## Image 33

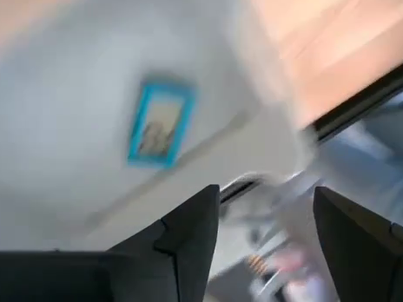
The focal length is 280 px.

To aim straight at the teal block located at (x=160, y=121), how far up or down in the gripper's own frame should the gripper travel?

4 millimeters up

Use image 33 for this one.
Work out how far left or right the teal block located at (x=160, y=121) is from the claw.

68 millimeters to the left

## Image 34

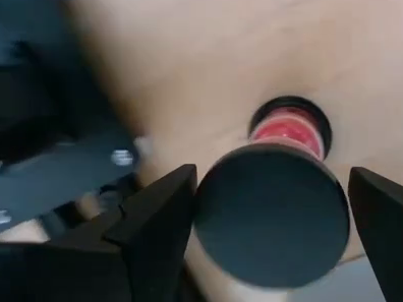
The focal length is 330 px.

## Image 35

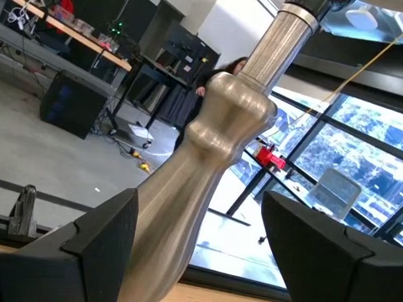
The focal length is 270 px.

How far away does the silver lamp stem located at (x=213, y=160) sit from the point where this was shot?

~136 millimeters

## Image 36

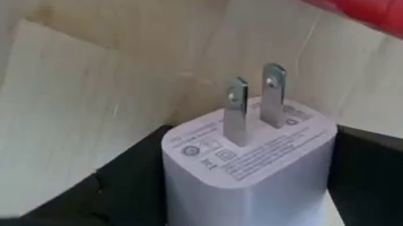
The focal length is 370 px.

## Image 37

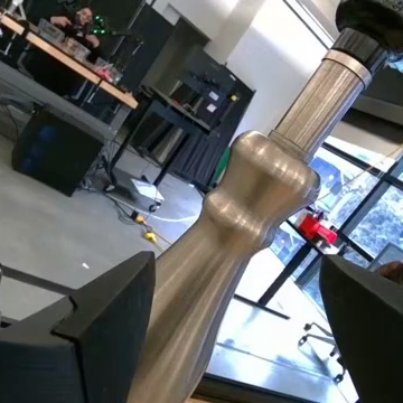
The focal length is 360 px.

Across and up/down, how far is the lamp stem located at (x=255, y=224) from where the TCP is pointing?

10 millimeters to the right; 1 millimeter up

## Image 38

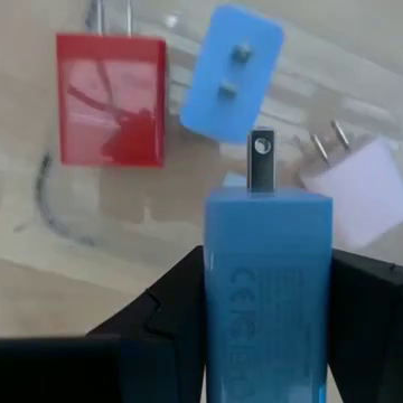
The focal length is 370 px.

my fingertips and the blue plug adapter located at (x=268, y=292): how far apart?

~28 millimeters

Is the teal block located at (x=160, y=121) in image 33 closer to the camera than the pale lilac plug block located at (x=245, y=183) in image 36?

no

